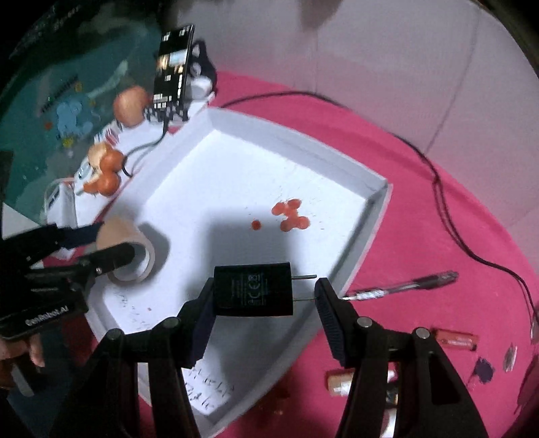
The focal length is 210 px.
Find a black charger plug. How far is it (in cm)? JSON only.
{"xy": [253, 289], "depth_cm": 10.2}
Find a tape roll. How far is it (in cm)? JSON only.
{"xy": [116, 231], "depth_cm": 14.8}
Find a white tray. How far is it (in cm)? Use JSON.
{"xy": [377, 215], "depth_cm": 16.1}
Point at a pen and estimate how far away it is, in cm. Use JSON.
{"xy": [404, 286], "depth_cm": 16.5}
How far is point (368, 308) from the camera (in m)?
0.168
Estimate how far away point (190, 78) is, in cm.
26.3
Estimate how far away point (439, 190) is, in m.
0.198
